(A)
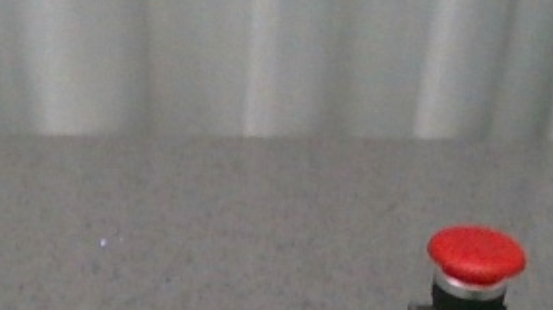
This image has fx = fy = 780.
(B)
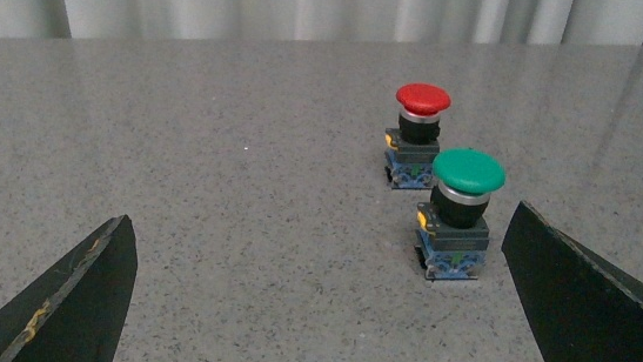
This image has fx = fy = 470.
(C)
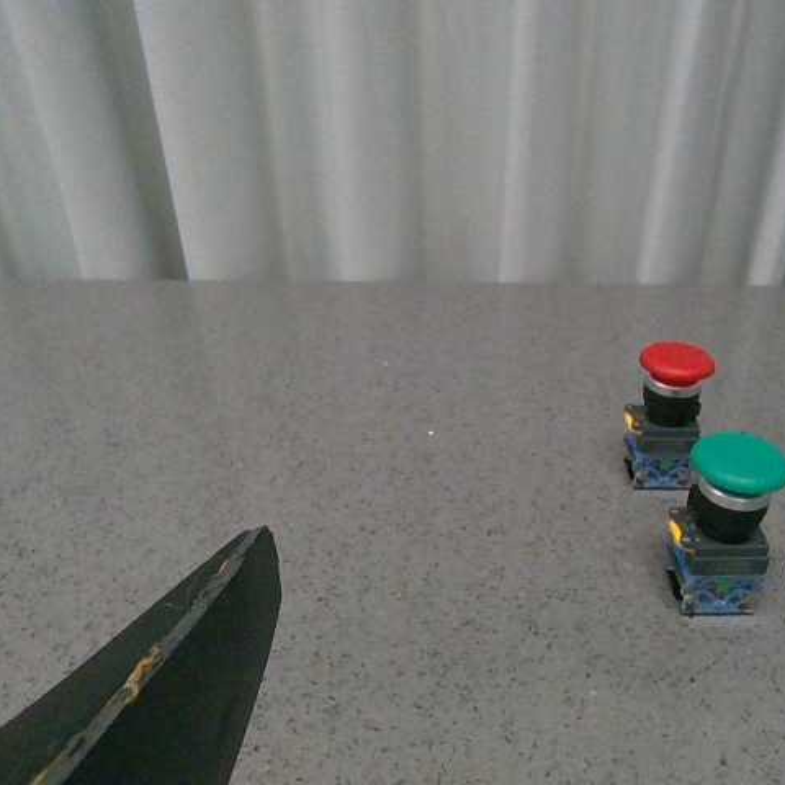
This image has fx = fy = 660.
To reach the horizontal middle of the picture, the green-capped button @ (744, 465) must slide left.
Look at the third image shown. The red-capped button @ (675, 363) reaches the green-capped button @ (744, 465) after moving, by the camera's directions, 0.3 cm right, 4.5 cm down and 7.9 cm back.
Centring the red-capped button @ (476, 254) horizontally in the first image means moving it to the left.
